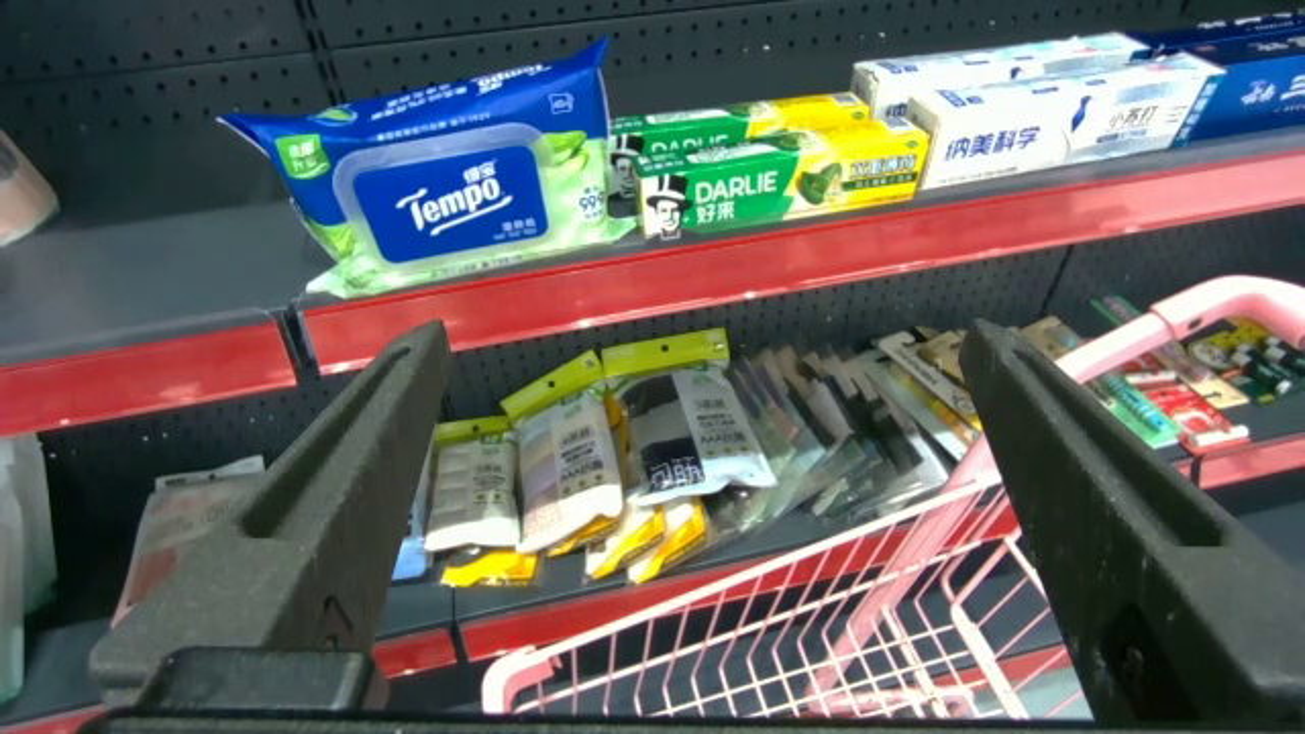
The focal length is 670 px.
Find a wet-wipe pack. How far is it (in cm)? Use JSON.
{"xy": [445, 174], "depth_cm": 36.8}
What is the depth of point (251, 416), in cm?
77.5
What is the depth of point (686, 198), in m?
0.43
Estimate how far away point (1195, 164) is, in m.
0.49
